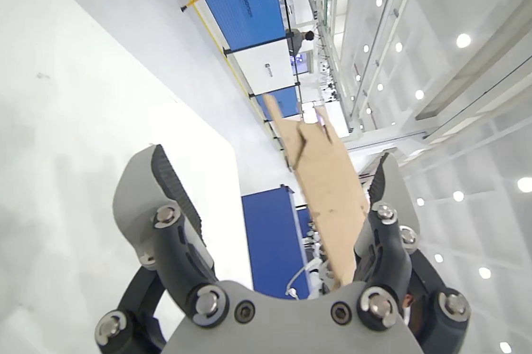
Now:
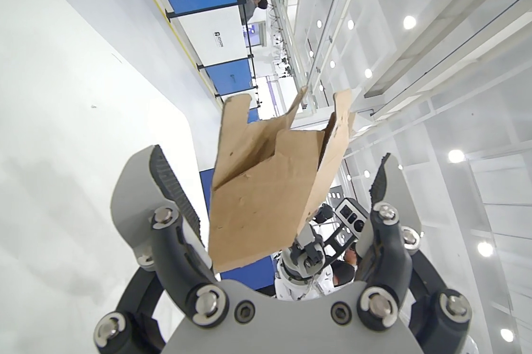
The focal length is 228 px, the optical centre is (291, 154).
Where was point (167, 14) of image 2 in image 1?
[225, 51]
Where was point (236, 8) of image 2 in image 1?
[284, 41]
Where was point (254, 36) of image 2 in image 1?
[302, 64]
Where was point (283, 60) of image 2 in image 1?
[330, 85]
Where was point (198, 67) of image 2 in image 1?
[249, 96]
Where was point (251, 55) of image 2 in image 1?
[298, 83]
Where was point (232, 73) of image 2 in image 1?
[280, 100]
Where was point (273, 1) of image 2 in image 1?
[320, 31]
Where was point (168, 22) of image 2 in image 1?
[225, 58]
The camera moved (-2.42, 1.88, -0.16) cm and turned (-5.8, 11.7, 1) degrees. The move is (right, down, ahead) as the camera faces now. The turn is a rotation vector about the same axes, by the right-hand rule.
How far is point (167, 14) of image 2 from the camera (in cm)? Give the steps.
Match in image 1: (225, 51)
Lens distortion: too large to triangulate
Depth ≈ 308.9 cm
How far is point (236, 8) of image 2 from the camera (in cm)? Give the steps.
Match in image 1: (284, 41)
Lens distortion: small
With the camera's turn undone = (284, 41) rotated by (5.8, -11.7, -1) degrees = (232, 7)
Shift in x = 232 - 236 = -4 px, too small to triangulate
Depth ≈ 333.6 cm
